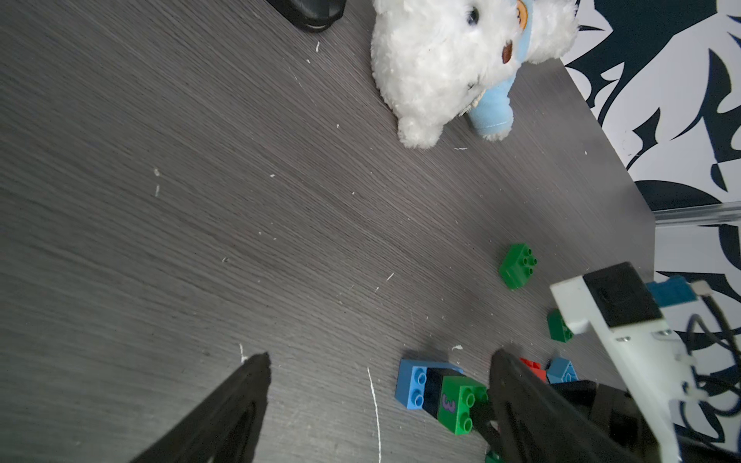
In pixel coordinates where y counts downward from the top row, which of the blue brick at 413,369 or the green brick at 518,266 has the smaller y value? Answer in JSON. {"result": "the green brick"}
Cutting away the image from the top down, is the blue brick at 413,369 gone before the green brick at 518,266? Answer in JSON. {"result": "no"}
